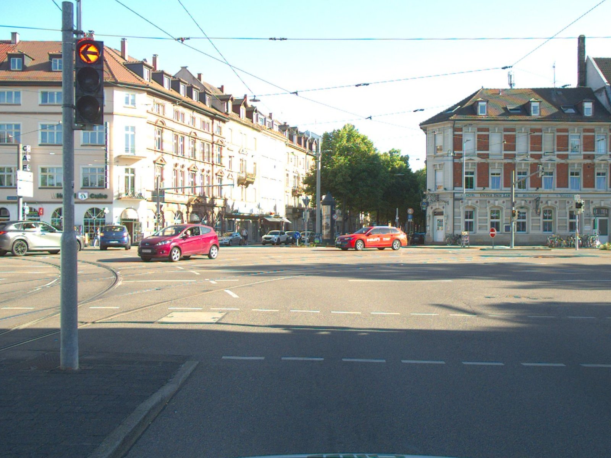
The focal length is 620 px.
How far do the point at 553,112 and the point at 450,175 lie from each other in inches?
460

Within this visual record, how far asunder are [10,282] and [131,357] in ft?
34.4

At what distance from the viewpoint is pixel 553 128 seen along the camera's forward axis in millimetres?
57496

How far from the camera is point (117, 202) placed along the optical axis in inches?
2269

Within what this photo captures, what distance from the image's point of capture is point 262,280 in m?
16.3

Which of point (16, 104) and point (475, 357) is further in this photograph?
point (16, 104)

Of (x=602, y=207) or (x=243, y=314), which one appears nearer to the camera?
(x=243, y=314)

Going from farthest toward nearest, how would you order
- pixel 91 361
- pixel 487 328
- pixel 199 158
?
pixel 199 158, pixel 487 328, pixel 91 361

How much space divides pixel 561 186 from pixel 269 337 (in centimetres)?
5526

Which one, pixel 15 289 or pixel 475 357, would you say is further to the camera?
pixel 15 289

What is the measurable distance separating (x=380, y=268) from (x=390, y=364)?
14123 mm

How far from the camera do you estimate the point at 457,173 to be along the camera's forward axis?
57511 millimetres

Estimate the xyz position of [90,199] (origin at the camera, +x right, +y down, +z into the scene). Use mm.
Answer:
(-19900, -2597, 57740)

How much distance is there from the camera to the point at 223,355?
715cm

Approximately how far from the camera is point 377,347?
7657 mm

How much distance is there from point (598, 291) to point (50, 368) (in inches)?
497

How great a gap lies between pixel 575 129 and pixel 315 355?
57133 millimetres

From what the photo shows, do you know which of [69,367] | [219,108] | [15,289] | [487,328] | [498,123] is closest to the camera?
[69,367]

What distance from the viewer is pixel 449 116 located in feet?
189

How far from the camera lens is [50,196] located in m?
57.8

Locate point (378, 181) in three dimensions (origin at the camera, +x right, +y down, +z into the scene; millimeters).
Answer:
(8235, -5041, 69168)

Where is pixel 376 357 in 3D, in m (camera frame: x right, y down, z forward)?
(0.84, 1.44, 7.23)

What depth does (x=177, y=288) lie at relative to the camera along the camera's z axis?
14.3 metres
